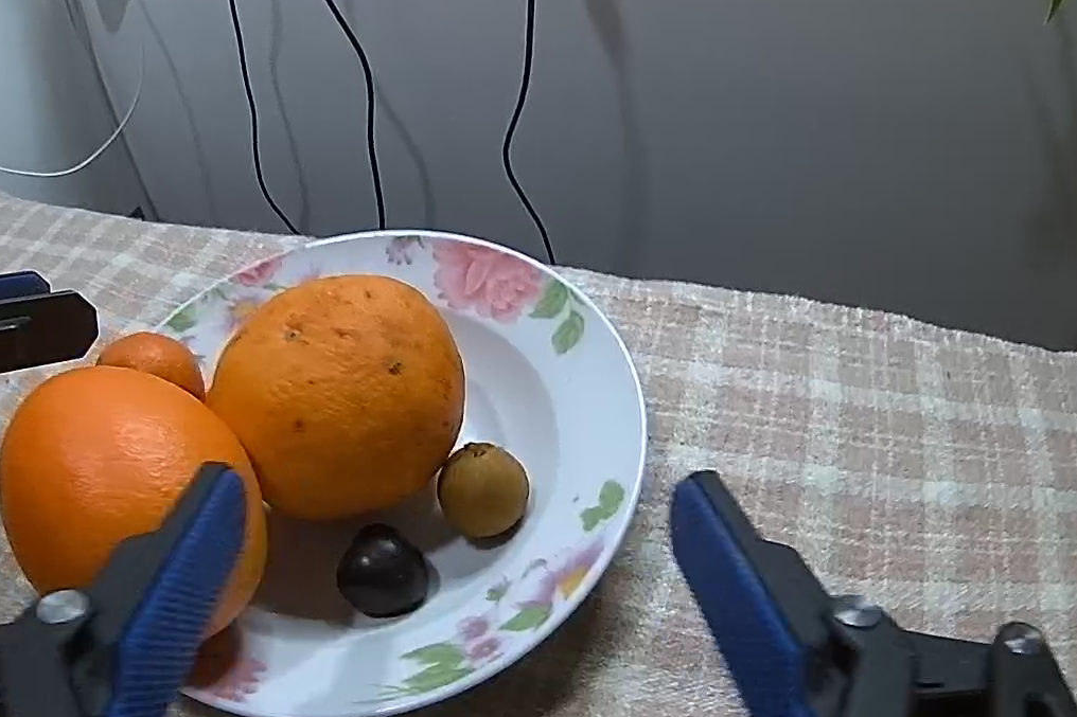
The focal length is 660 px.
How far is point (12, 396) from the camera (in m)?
0.256
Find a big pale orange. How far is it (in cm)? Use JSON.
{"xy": [336, 393], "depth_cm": 15.7}
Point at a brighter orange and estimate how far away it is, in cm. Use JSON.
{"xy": [109, 470], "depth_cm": 11.7}
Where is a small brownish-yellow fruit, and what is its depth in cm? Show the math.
Position in the image: (482, 487)
Endpoints: (442, 467), (523, 519)
Apparent span = √((523 - 442)² + (519 - 467)²) = 96 px
True span ≈ 2.6 cm
Distance = focal length · true span / apparent span = 660 · 2.6 / 96 = 17.9 cm
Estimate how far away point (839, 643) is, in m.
0.065
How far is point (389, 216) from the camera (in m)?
0.537
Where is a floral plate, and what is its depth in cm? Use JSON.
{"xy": [560, 312], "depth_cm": 21.2}
